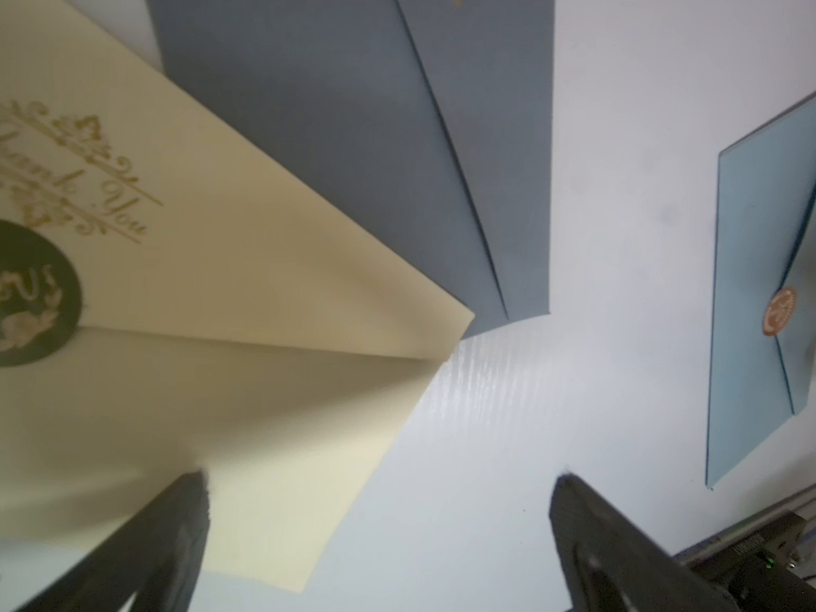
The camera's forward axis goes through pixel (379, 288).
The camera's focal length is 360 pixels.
What would the camera-frame (x right, y down, z forward) coordinates of the round copper sticker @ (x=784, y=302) be, in inches, if you shifted the origin to the gripper's fingertips? (9.7, -1.8, 4.8)
Could you estimate how far the envelope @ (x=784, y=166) is from the gripper's fingertips in each direction? Please give signed x, y, z in inches, where the axes are x right, y down, z forward. (8.0, -4.3, 3.3)
